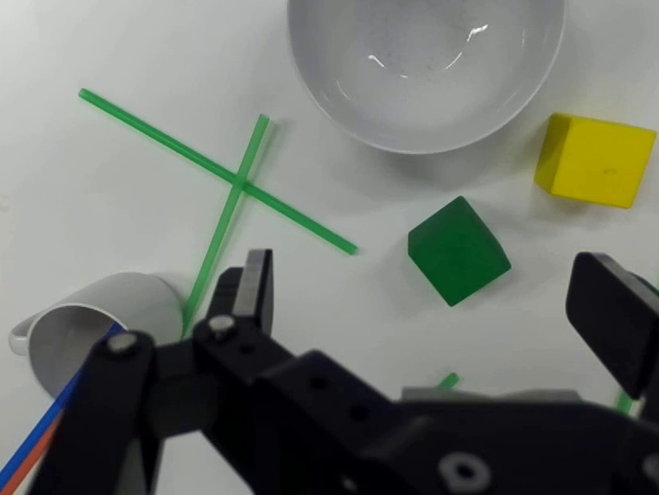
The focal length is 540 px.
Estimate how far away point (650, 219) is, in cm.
38.3
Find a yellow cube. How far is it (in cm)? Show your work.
Position in the image: (601, 162)
Endpoints: (586, 202), (603, 121)
Size in pixels = sqrt((603 - 586)^2 + (202 - 121)^2) = 83 px
Actual size: about 5.0 cm
Depth = focal length * actual size / size in pixels = 540 * 5.0 / 83 = 32.5 cm
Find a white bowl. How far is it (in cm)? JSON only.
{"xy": [360, 124], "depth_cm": 34.1}
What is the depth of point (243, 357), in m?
0.105
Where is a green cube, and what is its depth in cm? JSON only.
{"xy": [457, 251], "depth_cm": 36.2}
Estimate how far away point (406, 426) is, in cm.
7.9
